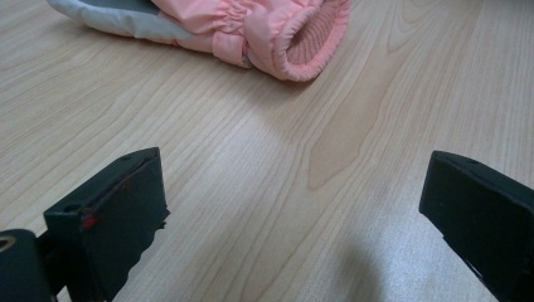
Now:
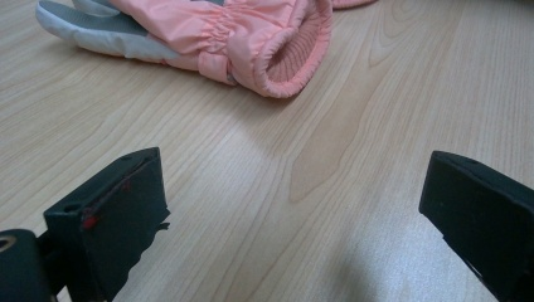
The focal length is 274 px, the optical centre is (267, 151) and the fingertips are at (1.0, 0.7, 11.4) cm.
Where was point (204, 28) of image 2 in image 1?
[219, 6]
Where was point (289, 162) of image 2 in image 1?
[307, 148]
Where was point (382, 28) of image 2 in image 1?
[400, 12]
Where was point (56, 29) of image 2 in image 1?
[63, 6]
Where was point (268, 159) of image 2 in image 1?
[286, 144]
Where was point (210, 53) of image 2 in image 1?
[226, 33]
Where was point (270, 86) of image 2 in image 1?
[288, 68]
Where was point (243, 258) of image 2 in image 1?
[262, 246]
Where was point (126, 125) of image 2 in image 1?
[137, 107]
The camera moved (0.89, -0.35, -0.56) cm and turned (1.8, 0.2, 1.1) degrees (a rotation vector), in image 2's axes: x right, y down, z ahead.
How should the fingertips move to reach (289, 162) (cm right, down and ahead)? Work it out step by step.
In image 1: (307, 148)
Lens distortion: small
Corrected for the turn = (307, 148) rotated by (-1.8, -0.2, -1.1) degrees = (306, 156)
Disparity in x = 306 - 289 = 17 px
Pixels from centre = 306 - 267 = 39 px
Depth = (focal length · move right - pixels from centre · move ahead) / disparity = (274 · 0.89 - 39 · (-0.56)) / 17 = (243.86 - (-21.84)) / 17 = 265.7 / 17 = 15.6 cm
Right of the camera = (x - centre x) · depth / focal length = (289 - 267) · 15.6 / 274 = 1.3 cm
Down from the camera = (y - centre y) · depth / focal length = (162 - 151) · 15.6 / 274 = 0.6 cm
From the fingertips = (right, down, depth) - fingertips = (1.3, 0.6, 15.6) - (1.0, 0.7, 11.4) = (0.3, -0.1, 4.2) cm
Between the fingers? no
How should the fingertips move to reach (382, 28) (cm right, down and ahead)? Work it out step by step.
In image 1: (400, 12)
Lens distortion: small, but the shift is too small to rely on once the turn is undone
Depth ≈ 23.6 cm
Right of the camera = (x - centre x) · depth / focal length = (382 - 267) · 23.6 / 274 = 9.9 cm
Down from the camera = (y - centre y) · depth / focal length = (28 - 151) · 23.6 / 274 = -10.6 cm
From the fingertips = (right, down, depth) - fingertips = (9.9, -10.6, 23.6) - (1.0, 0.7, 11.4) = (8.9, -11.3, 12.2) cm
Between the fingers? no
